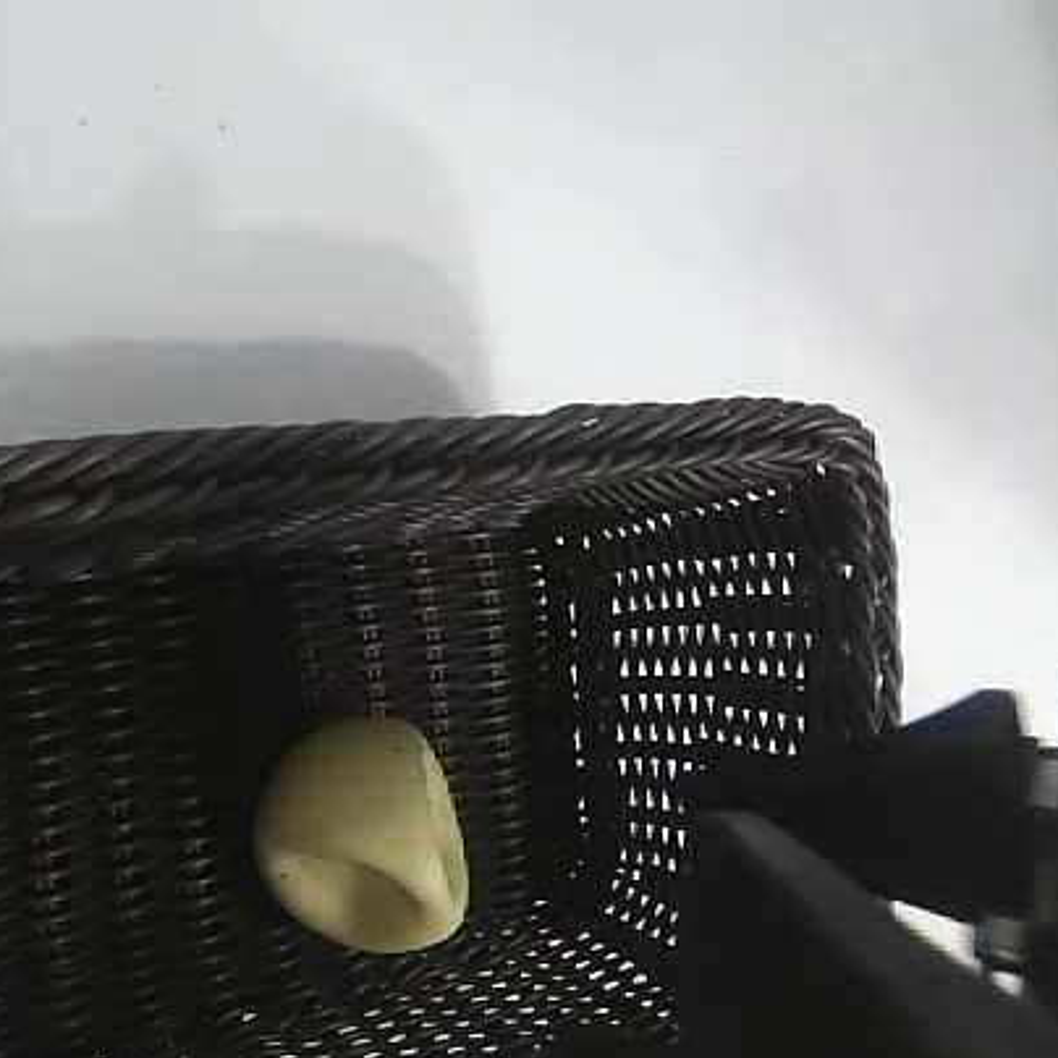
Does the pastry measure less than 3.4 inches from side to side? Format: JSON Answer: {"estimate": true}
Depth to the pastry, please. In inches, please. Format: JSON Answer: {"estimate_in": 13.3}
